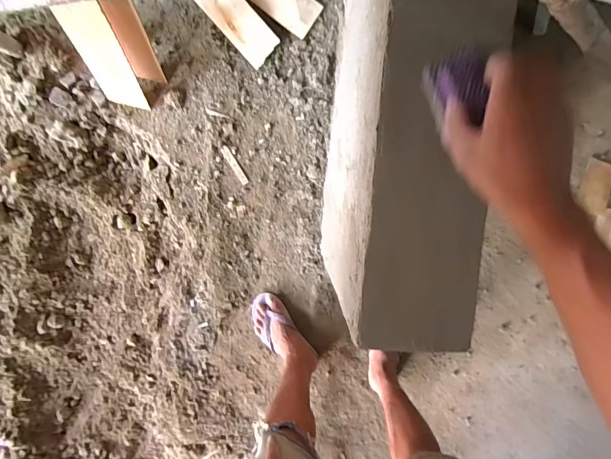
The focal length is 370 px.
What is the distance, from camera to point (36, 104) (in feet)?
3.352

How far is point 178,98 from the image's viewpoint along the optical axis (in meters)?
1.036

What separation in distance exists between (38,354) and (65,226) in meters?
0.389

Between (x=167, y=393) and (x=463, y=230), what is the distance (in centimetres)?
105.3

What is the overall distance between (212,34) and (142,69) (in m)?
0.205

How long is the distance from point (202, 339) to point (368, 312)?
83.3cm

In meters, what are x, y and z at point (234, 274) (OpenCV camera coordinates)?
(-0.202, 0.128, 1.077)

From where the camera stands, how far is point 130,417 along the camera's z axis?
120.0 centimetres

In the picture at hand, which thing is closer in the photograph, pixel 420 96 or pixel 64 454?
pixel 420 96

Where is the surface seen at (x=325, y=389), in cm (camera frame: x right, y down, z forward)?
(6.2, 47.2, 108.4)

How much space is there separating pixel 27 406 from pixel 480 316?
1392 mm

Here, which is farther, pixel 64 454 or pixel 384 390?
pixel 64 454

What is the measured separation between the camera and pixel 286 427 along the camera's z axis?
0.708 m

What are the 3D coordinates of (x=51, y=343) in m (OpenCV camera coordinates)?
(-0.756, 0.341, 1.160)

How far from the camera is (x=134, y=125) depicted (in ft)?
3.517

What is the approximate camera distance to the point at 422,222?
1.220 ft

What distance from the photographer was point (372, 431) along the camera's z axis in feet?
3.700

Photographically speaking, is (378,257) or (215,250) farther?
(215,250)

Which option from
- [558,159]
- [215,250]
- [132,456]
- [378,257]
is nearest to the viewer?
[558,159]

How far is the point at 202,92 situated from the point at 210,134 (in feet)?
0.375

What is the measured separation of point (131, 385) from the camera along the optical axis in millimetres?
1172

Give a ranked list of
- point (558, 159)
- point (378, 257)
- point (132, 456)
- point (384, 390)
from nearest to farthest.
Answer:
point (558, 159) → point (378, 257) → point (384, 390) → point (132, 456)

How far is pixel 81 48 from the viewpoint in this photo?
2.878 feet
